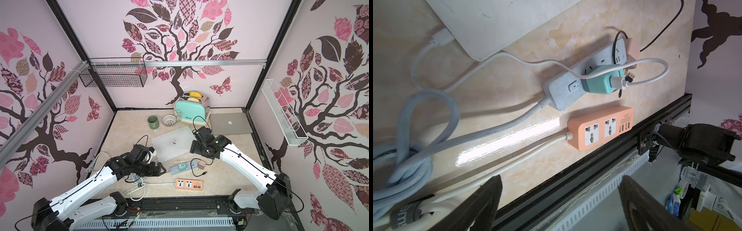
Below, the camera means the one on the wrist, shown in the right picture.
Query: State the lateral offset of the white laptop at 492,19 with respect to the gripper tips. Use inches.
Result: Left by 2.8in
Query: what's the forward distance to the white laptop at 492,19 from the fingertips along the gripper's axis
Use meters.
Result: 0.104m
